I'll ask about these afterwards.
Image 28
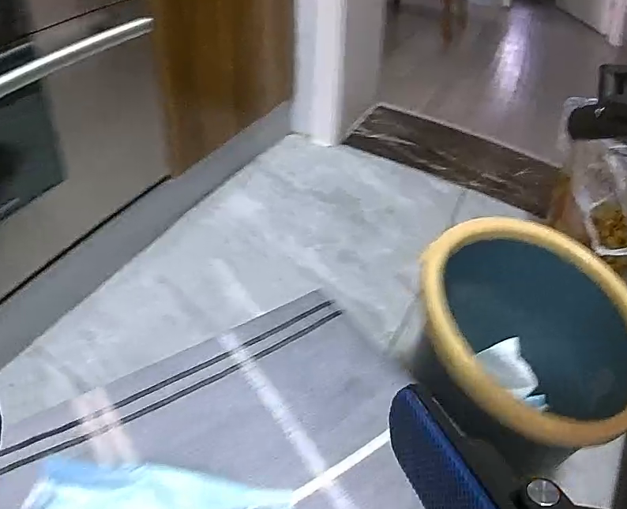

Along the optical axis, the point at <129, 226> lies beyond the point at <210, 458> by 42.6 cm.
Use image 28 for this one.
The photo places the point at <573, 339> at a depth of 50.3 cm.
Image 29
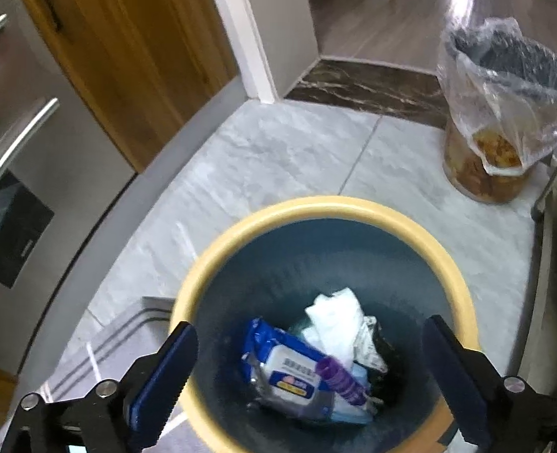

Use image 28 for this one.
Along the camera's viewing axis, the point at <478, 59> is 181.7 cm out.
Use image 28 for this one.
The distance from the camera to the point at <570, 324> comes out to 50.4 cm.
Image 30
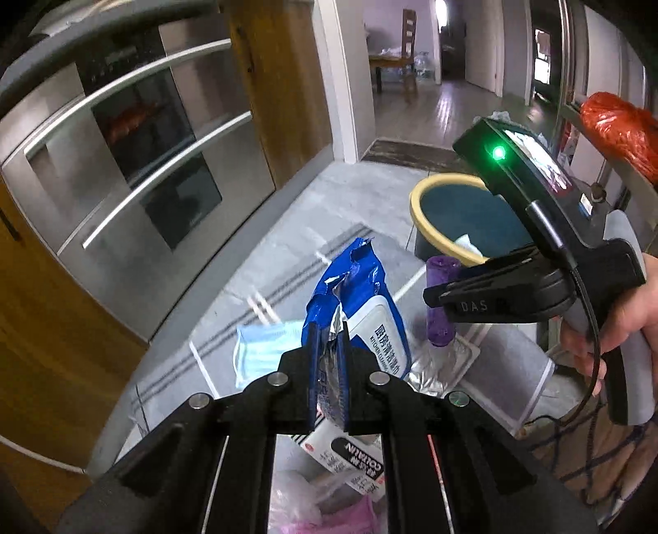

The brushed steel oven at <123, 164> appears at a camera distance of 32.9 cm.
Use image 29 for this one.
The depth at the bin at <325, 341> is 39.8 cm.
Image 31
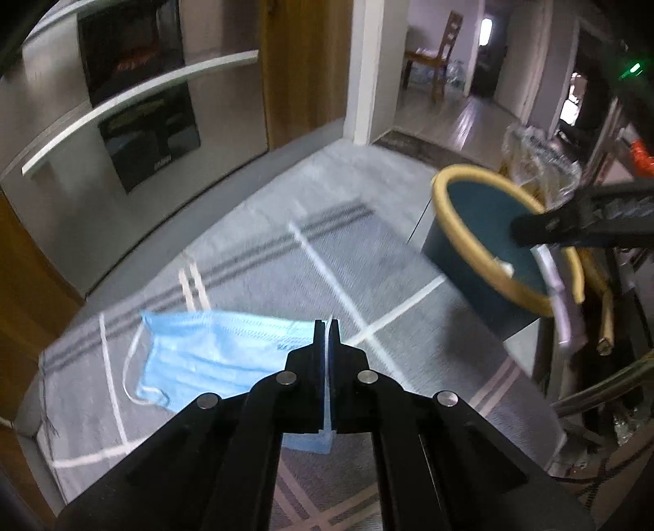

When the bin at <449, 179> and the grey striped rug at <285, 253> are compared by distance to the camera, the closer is the grey striped rug.
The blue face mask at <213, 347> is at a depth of 18.5 cm.
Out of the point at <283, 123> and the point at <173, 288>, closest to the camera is the point at <173, 288>.
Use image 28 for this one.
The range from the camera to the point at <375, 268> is 82.5 cm.
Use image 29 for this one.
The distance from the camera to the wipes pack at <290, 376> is 35.6 cm.
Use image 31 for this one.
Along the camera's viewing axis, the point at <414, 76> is 213.0 cm out.
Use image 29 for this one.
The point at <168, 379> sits 8.4 cm from the camera.
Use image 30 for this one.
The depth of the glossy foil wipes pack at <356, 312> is 15.4 cm.
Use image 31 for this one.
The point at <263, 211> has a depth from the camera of 64.3 cm.
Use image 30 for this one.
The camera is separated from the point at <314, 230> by 80.2 cm.
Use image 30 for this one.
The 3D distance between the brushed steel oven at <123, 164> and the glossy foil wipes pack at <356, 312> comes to 48.9 cm.
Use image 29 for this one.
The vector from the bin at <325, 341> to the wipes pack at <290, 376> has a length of 7.3 cm.
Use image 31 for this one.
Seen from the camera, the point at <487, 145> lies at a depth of 112.7 cm.
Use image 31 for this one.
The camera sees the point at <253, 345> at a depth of 18.7 cm.
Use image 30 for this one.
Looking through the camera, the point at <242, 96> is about 52.3 cm away.
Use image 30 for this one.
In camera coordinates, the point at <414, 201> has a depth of 39.5 cm.
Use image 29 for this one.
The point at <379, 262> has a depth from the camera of 31.7 cm.
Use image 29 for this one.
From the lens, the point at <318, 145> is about 73.0 cm away.
